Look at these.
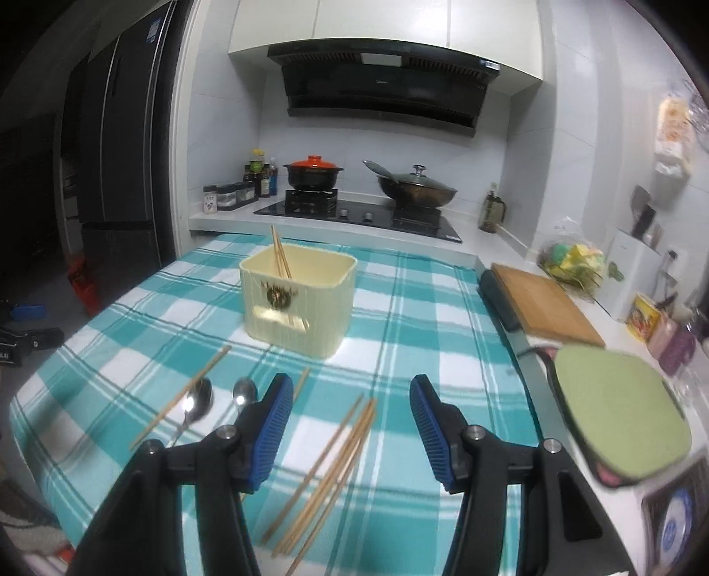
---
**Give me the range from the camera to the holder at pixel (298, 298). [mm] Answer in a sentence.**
The camera sees the holder at pixel (298, 298) at a depth of 362 millimeters.

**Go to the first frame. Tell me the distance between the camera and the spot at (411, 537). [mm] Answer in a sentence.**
The camera sees the spot at (411, 537) at a depth of 189 millimeters.

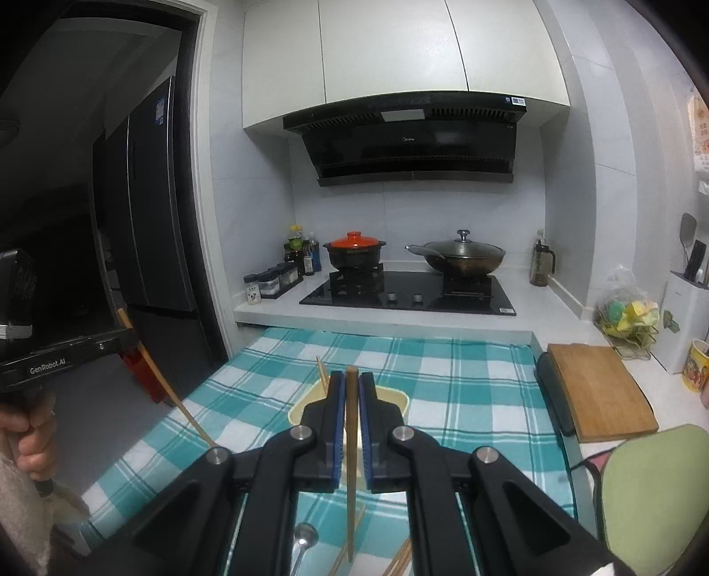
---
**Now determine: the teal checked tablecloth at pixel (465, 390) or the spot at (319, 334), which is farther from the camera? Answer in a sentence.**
In terms of distance to the camera, between the teal checked tablecloth at pixel (465, 390) and the spot at (319, 334) the larger belongs to the spot at (319, 334).

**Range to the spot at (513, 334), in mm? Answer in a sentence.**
The estimated depth of the spot at (513, 334) from the camera is 672 millimeters.

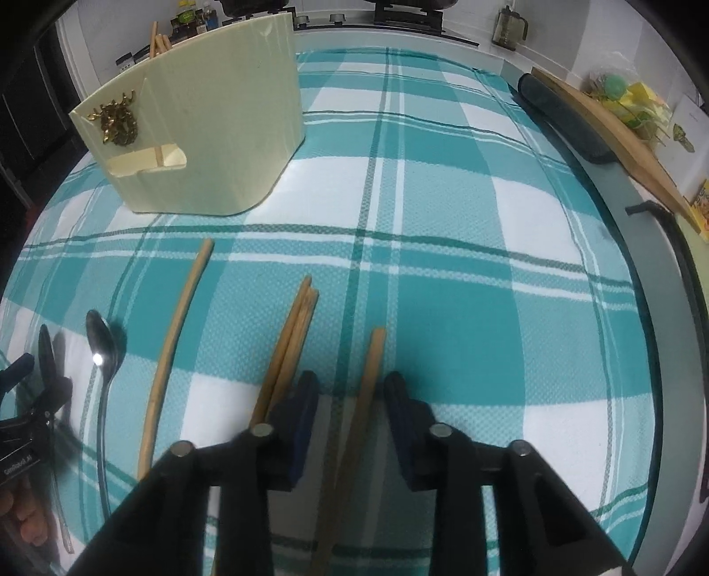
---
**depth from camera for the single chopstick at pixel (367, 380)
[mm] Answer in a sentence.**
The camera is separated from the single chopstick at pixel (367, 380) by 124 millimeters.

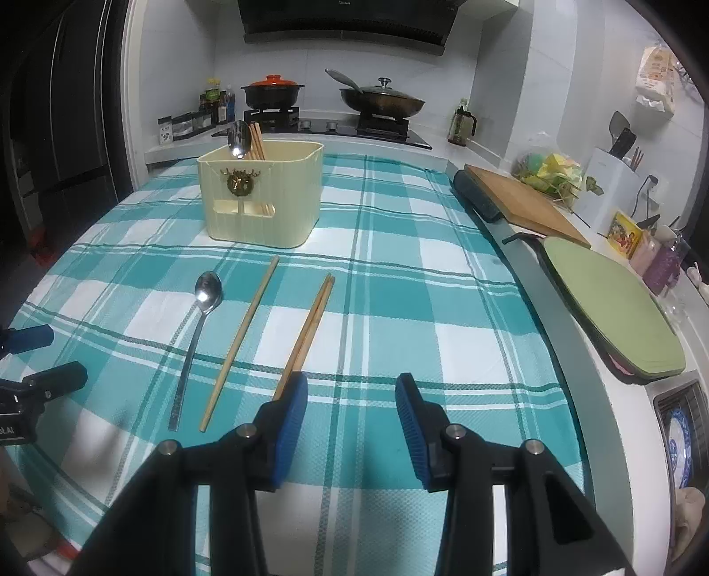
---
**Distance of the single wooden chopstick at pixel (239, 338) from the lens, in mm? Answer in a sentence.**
The single wooden chopstick at pixel (239, 338) appears at a camera distance of 246 millimeters.

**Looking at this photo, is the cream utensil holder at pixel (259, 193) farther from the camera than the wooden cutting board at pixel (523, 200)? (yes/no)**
No

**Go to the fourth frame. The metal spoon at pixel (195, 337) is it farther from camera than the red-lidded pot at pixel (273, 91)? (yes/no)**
No

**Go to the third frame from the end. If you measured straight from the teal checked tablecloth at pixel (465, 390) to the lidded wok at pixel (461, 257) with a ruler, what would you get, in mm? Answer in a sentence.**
In the real scene, the teal checked tablecloth at pixel (465, 390) and the lidded wok at pixel (461, 257) are separated by 444 millimeters, point to point.

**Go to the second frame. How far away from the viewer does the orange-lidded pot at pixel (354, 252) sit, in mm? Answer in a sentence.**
The distance from the camera to the orange-lidded pot at pixel (354, 252) comes out to 1003 millimeters.

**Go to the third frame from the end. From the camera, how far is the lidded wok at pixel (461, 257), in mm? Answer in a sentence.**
The scene depth at the lidded wok at pixel (461, 257) is 814 millimeters.

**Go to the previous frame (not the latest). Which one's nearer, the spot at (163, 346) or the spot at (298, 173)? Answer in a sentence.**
The nearer to the camera, of the spot at (163, 346) and the spot at (298, 173), is the spot at (163, 346).

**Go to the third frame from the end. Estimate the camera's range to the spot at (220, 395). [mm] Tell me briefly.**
The spot at (220, 395) is at a depth of 604 millimeters.

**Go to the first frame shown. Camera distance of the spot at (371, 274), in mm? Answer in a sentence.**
The estimated depth of the spot at (371, 274) from the camera is 682 millimeters.

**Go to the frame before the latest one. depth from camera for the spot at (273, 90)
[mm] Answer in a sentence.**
The camera is separated from the spot at (273, 90) by 132 millimeters.

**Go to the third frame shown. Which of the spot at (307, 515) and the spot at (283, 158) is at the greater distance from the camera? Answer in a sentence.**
In terms of distance to the camera, between the spot at (307, 515) and the spot at (283, 158) the larger belongs to the spot at (283, 158).

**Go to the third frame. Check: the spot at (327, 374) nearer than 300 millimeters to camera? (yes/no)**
Yes

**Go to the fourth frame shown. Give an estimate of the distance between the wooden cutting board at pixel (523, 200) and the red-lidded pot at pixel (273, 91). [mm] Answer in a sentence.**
The straight-line distance between the wooden cutting board at pixel (523, 200) and the red-lidded pot at pixel (273, 91) is 890 millimeters.

